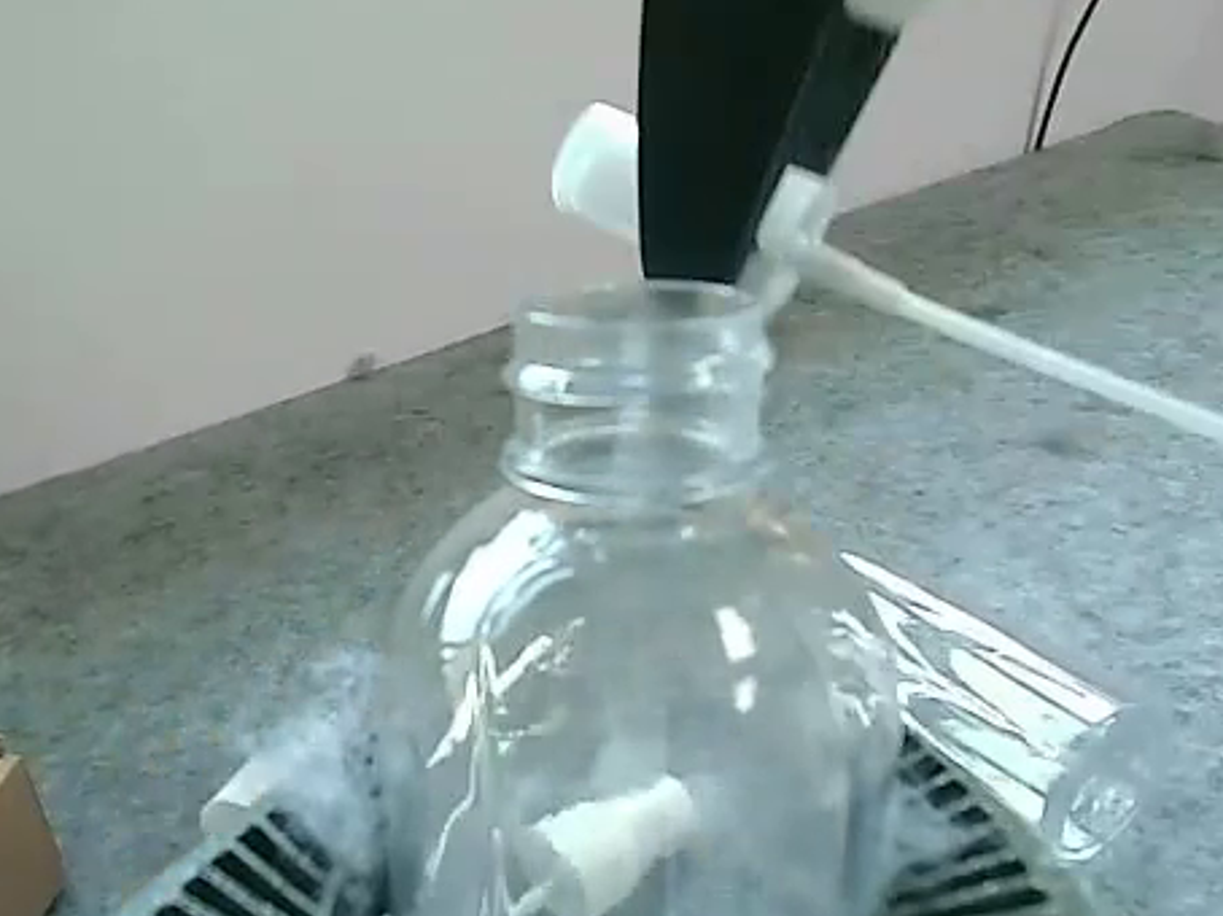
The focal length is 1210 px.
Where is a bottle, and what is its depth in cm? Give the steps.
Position in the image: (637, 723)
Edges: (383, 751), (895, 751)
Size in pixels = 895 − 383 = 512 px
Physical size ≈ 4.5 cm
Distance from the camera = focal length × physical size / size in pixels = 1210 × 4.5 / 512 = 10.6 cm
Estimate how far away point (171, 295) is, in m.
0.456
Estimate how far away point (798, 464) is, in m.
0.405
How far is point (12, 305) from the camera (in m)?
0.430
